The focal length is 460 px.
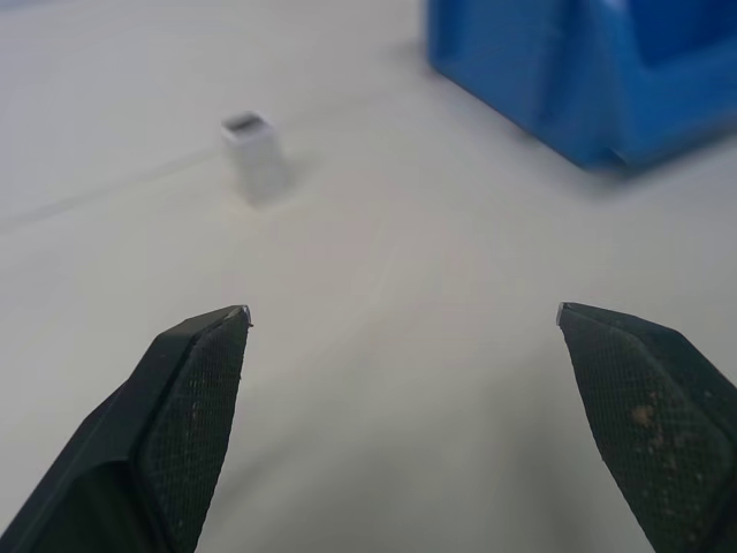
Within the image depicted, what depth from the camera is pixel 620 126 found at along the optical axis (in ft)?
0.588

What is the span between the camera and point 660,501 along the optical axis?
6.7 centimetres

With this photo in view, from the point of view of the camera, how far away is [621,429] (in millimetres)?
77

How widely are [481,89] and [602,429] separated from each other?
0.212 metres

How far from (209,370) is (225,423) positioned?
12mm

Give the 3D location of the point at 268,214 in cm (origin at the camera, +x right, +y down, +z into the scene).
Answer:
(-4.4, -2.8, 20.3)

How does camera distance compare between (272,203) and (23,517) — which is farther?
(272,203)

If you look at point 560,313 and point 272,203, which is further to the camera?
point 272,203

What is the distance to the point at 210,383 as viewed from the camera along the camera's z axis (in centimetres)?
7.8

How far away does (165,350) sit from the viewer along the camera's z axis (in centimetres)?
7.3

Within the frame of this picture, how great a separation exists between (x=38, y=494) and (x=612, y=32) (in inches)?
8.04

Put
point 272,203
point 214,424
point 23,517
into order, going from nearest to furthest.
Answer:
point 23,517 → point 214,424 → point 272,203

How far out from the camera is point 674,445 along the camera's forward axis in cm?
6.4

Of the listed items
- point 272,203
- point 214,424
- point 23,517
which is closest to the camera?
point 23,517

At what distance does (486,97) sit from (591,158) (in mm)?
73

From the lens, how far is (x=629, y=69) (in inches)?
6.60

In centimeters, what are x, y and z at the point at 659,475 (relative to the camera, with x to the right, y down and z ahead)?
(4.4, 3.0, 6.8)

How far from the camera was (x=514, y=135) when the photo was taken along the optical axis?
0.237 m

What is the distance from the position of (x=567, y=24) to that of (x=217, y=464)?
0.652 feet

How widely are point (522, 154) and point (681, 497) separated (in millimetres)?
189

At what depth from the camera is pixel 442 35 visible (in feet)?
0.856

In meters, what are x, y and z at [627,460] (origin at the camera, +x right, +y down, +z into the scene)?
(0.043, 0.031, 0.075)

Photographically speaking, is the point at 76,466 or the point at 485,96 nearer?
the point at 76,466
